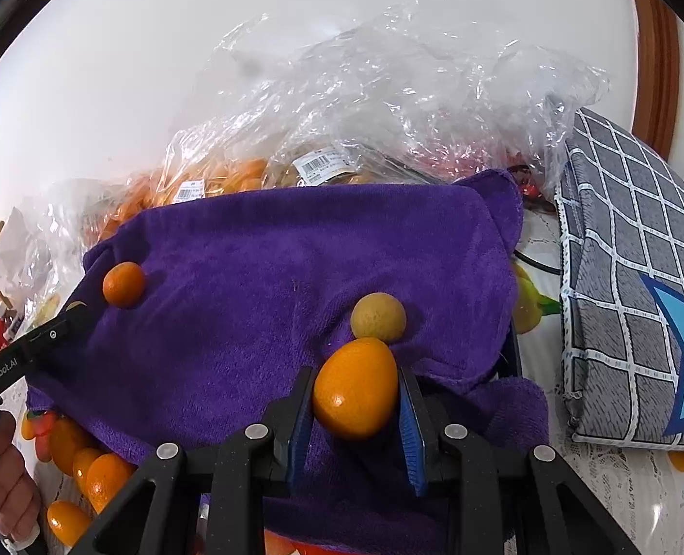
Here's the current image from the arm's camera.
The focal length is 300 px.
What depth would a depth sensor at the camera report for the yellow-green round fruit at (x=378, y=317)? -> approx. 13.9 centimeters
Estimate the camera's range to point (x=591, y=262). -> approx. 13.3 centimeters
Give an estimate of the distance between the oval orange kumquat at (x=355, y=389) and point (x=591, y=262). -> approx. 15.8 centimeters
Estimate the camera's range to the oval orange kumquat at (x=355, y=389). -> approx. 9.6 centimeters
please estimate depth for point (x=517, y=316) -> approx. 15.5 centimeters
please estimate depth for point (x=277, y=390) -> approx. 14.0 centimeters
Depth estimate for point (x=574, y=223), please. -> approx. 15.5 centimeters
